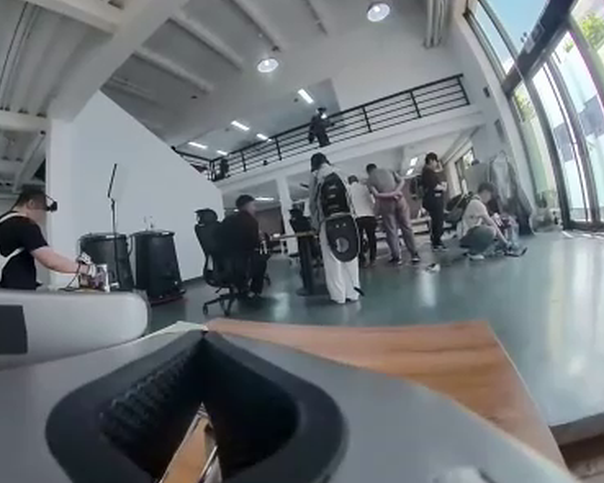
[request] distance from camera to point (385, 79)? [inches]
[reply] 225.2 in.
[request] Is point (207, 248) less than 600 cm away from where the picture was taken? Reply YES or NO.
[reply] YES.
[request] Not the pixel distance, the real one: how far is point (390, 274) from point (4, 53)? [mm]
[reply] 4937 mm.
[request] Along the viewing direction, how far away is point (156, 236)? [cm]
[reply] 296.3 cm.
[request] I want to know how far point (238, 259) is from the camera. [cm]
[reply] 258.7 cm.
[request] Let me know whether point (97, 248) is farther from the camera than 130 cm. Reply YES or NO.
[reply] YES.
